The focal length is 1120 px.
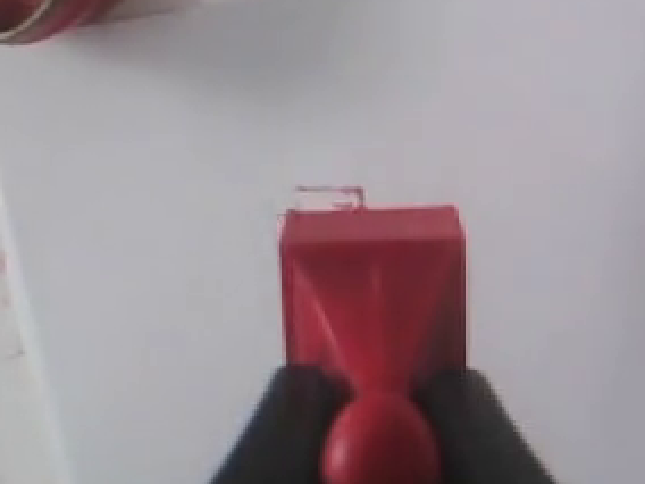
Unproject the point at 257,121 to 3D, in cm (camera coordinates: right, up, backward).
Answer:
(-1.1, 2.1, -19.9)

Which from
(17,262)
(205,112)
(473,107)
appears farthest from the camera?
(17,262)

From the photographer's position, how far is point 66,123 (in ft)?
0.713

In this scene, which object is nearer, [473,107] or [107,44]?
[473,107]

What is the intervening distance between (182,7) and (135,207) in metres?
0.039

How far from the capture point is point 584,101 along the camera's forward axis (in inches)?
6.77

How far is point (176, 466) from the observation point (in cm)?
22.4

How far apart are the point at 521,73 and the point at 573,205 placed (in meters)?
0.022

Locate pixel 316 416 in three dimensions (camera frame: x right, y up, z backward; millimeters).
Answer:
(-1, -17, -107)

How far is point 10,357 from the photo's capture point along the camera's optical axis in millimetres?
238

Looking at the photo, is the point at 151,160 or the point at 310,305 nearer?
the point at 310,305

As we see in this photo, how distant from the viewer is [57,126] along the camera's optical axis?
0.717 feet

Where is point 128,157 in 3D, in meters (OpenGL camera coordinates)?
(-0.037, 0.016, -0.213)

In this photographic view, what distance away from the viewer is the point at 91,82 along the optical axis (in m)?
0.213

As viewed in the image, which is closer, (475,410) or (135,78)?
(475,410)

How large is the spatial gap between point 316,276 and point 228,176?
0.304ft

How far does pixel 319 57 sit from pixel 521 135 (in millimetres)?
38

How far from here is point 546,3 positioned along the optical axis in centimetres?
17.1

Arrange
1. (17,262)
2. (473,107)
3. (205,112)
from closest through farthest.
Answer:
(473,107) → (205,112) → (17,262)

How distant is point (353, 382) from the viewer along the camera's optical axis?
0.110 m

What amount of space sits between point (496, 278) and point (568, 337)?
15mm

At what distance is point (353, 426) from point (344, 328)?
14 mm

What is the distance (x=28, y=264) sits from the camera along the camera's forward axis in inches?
9.04
